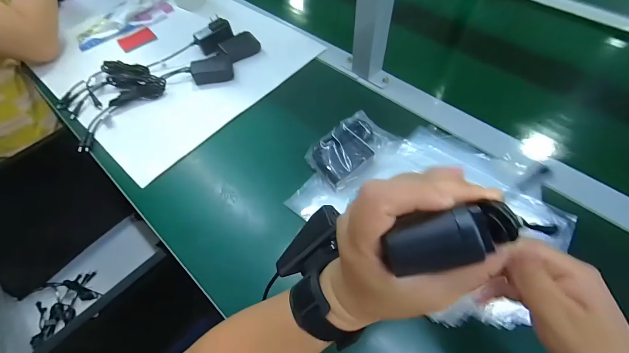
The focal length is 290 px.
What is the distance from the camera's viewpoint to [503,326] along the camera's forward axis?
0.294 metres

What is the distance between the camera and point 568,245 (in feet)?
1.098

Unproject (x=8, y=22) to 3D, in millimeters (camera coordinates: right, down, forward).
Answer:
(-534, -269, 503)

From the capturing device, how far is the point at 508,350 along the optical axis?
28.9cm

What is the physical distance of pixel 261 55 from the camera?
56.2 cm

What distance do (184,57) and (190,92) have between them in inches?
3.58

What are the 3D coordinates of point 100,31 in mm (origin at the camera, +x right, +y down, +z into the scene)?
(-467, -316, 630)

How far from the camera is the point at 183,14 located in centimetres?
66.2

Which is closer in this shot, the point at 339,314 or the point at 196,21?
the point at 339,314

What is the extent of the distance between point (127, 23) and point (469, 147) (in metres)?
0.722

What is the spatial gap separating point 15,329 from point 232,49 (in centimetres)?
78.9

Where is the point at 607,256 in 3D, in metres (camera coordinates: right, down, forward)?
(0.418, 0.115, 0.411)

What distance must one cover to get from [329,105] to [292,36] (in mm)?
186

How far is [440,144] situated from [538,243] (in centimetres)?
23.1

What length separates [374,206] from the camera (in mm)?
131

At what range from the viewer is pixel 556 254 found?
0.196m

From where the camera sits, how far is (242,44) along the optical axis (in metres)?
0.558

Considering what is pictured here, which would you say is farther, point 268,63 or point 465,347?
point 268,63

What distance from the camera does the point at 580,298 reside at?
17.9cm

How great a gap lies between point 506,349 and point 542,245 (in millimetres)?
156

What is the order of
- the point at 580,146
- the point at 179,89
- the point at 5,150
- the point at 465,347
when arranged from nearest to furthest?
1. the point at 465,347
2. the point at 179,89
3. the point at 5,150
4. the point at 580,146

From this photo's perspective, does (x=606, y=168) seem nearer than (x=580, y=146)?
Yes

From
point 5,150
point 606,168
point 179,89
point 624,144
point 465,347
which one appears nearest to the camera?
point 465,347
